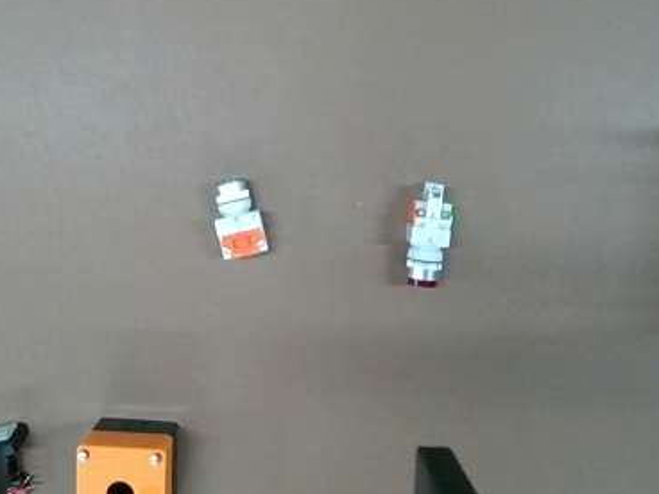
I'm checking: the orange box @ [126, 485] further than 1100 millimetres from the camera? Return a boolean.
False
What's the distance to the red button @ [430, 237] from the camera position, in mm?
It's 557 millimetres away.
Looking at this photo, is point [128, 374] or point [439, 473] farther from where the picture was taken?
Point [128, 374] is farther.
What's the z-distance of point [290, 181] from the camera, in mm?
Maybe 581 millimetres.
